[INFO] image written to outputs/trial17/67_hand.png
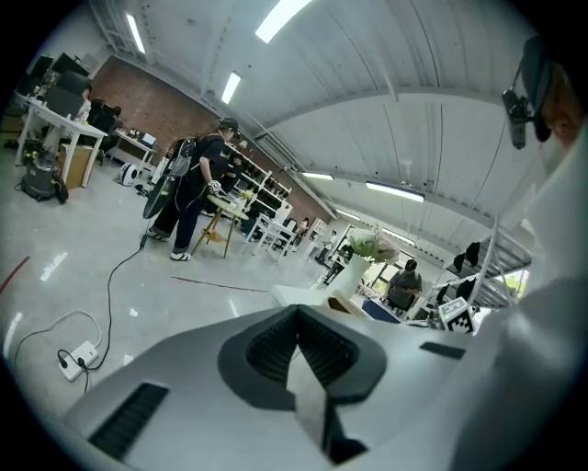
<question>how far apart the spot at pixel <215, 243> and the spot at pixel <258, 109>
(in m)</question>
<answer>3.24 meters</answer>
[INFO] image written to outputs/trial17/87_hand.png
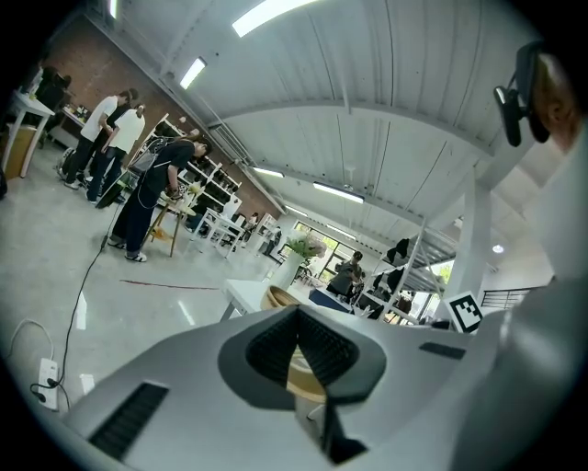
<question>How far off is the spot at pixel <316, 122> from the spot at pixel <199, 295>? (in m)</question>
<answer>2.94 meters</answer>
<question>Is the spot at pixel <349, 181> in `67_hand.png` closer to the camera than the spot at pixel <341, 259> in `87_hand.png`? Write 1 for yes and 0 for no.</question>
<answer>1</answer>
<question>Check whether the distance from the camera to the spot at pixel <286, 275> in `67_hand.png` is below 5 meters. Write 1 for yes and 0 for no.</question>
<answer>1</answer>
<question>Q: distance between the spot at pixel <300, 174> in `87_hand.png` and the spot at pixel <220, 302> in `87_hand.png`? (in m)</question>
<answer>3.49 meters</answer>
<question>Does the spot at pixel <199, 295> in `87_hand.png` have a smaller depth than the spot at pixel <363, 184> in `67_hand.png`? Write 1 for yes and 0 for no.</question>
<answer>1</answer>
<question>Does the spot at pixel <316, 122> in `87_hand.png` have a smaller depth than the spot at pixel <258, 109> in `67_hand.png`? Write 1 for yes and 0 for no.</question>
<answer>1</answer>
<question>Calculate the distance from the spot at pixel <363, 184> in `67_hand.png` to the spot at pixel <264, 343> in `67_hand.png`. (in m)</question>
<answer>3.66 meters</answer>
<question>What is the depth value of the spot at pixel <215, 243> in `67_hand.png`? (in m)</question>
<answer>2.16 meters</answer>
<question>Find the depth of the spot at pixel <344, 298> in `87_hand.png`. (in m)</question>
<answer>2.43 meters</answer>
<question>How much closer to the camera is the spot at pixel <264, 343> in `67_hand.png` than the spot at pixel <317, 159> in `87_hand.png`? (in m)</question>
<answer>2.70 meters</answer>
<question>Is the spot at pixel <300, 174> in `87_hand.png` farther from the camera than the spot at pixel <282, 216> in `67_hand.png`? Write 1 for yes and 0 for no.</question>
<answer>0</answer>
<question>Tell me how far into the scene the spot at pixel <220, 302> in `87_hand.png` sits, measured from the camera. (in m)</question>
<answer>1.45 meters</answer>
